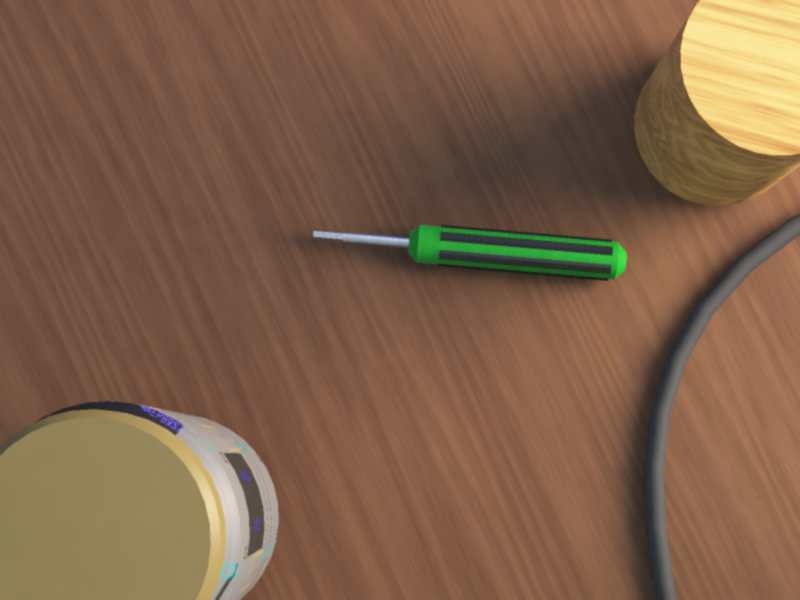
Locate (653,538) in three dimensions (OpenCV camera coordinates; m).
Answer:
(0.081, 0.076, 0.461)

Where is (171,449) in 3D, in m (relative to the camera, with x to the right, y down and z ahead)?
(-0.053, 0.035, 0.335)

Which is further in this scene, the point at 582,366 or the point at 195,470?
the point at 582,366

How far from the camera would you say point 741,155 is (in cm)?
40.7

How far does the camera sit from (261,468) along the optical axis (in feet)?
1.469

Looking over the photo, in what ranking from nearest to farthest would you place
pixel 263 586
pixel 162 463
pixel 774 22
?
pixel 162 463 < pixel 774 22 < pixel 263 586

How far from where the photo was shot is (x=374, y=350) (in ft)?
1.555

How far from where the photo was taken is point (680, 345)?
1.535ft

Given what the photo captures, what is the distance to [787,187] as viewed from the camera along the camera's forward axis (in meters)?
0.480

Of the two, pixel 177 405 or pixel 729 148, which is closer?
pixel 729 148

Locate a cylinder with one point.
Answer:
[725,102]

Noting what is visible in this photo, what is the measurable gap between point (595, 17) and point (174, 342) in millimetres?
178

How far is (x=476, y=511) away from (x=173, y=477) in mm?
157

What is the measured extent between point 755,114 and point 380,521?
176 mm

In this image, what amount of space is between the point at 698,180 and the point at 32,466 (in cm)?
22.6

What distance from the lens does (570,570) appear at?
0.466 metres

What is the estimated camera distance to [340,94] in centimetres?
48.3

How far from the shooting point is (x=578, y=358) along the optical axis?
0.474 meters
